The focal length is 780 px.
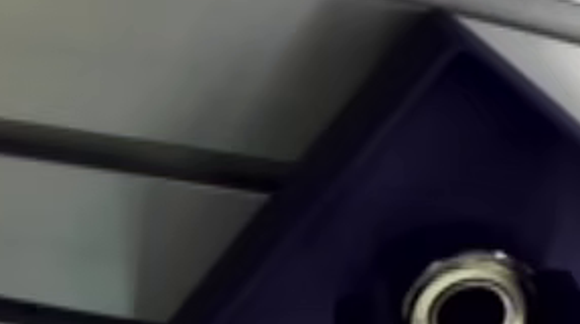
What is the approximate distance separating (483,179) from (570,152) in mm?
21

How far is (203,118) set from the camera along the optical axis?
0.567 ft

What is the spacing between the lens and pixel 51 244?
18.6 cm

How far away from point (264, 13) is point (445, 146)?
49 millimetres

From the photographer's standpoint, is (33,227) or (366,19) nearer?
(366,19)

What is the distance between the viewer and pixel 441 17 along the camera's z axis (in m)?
0.150

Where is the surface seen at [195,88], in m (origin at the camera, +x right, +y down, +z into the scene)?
(-0.021, -0.016, 0.170)

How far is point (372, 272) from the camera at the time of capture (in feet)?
0.598

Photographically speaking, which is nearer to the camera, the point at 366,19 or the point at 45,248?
the point at 366,19

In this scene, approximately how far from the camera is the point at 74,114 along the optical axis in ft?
0.565

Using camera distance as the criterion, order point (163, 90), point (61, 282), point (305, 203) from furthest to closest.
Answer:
point (61, 282), point (163, 90), point (305, 203)

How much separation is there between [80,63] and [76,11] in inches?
0.47

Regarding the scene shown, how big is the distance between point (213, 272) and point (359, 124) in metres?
0.054

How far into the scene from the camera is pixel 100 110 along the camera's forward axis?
17.2 cm

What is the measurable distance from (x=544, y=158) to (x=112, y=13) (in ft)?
0.332

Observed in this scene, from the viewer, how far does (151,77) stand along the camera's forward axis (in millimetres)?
169

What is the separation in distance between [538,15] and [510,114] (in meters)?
0.024

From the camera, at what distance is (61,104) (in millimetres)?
171

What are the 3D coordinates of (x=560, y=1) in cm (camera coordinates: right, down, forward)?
(6.0, -3.7, 16.5)

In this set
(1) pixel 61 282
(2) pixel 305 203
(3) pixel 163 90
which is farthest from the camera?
(1) pixel 61 282

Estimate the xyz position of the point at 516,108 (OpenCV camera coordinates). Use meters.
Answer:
(0.049, -0.012, 0.166)

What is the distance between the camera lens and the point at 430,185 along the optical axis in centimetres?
17.4
